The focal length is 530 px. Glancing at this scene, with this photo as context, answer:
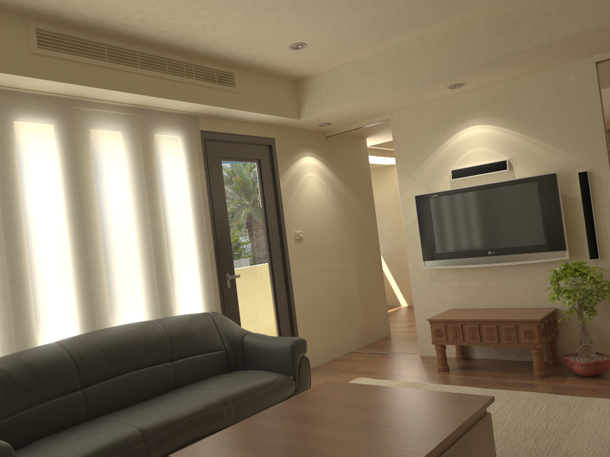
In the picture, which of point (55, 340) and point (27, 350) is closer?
point (27, 350)

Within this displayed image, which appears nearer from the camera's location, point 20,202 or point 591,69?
point 20,202

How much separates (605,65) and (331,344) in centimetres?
385

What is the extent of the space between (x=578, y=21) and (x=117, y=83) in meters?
3.34

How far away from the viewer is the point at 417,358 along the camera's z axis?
550cm

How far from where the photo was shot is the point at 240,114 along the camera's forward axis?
4.92 metres

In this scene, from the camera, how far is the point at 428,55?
4.50 meters

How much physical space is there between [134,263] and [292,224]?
1.96 meters

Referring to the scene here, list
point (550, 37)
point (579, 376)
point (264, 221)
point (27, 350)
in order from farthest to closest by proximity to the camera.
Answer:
point (264, 221) > point (579, 376) > point (550, 37) > point (27, 350)

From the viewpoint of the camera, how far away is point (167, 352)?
12.3 feet

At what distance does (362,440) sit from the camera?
2261 mm

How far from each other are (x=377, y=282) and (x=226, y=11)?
411 cm

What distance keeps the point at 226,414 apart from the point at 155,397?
1.80 feet

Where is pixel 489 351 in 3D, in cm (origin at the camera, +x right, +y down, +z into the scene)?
(179, 119, 512)

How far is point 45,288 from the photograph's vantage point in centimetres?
356

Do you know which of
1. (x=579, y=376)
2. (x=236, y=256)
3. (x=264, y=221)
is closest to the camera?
(x=579, y=376)

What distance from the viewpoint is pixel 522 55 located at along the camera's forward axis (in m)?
4.14

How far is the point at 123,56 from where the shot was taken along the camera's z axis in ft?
13.3

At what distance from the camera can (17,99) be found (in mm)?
3553

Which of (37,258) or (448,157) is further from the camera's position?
(448,157)

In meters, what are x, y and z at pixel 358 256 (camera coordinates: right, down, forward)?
(0.67, 0.34, 6.53)

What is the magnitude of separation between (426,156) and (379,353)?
2250mm

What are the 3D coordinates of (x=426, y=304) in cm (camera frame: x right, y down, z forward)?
(127, 79, 552)
